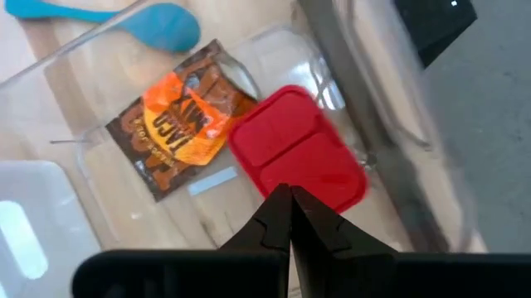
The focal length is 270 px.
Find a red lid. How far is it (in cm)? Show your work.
Position in the image: (290, 150)
Edges: (259, 188), (336, 132)
Apparent size = sqrt((336 - 259)^2 + (188 - 132)^2) = 95 px
True size: about 4.5 cm
Distance from the camera = focal length * true size / apparent size = 270 * 4.5 / 95 = 12.8 cm
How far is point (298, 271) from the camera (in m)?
0.09
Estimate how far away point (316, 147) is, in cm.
12.4
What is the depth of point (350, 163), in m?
0.12
